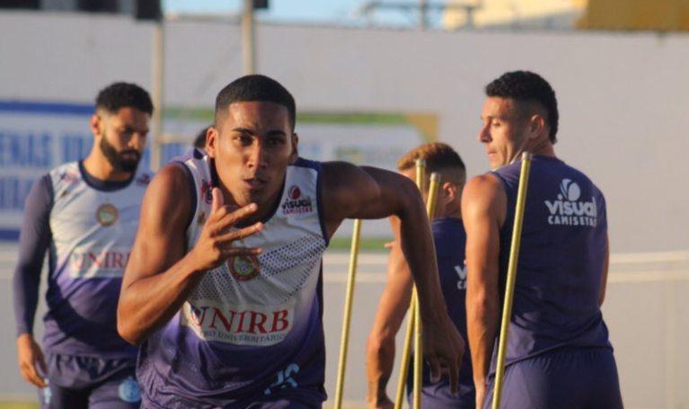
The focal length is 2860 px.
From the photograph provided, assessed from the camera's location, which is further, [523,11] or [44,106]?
[523,11]

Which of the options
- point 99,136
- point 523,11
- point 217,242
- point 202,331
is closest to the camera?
point 217,242

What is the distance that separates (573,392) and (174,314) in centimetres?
264

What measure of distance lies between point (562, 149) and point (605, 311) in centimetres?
459

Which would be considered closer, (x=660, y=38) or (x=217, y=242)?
(x=217, y=242)

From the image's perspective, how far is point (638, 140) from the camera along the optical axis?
1507 inches

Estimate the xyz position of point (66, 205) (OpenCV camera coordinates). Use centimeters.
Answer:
(-145, 0, 1487)

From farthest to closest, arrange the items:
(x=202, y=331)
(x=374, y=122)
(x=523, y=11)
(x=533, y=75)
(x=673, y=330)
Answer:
(x=523, y=11), (x=374, y=122), (x=673, y=330), (x=533, y=75), (x=202, y=331)

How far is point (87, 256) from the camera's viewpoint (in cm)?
1477

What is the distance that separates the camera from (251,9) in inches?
1391

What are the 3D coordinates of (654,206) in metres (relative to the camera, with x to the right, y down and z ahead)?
(4.16, 0.02, 38.32)

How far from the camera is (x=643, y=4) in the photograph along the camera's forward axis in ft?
153

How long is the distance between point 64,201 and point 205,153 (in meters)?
5.57

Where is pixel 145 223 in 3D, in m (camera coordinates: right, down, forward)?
(-0.61, 0.06, 8.81)

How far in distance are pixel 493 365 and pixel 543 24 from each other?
43.3 meters

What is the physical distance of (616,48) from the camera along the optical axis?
126 ft

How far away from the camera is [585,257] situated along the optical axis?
36.4 ft

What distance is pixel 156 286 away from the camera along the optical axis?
834cm

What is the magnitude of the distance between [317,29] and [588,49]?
3.68m

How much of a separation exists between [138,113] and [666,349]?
17575mm

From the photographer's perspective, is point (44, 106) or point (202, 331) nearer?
point (202, 331)

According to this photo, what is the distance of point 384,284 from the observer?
33432 millimetres

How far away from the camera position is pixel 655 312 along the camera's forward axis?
102ft
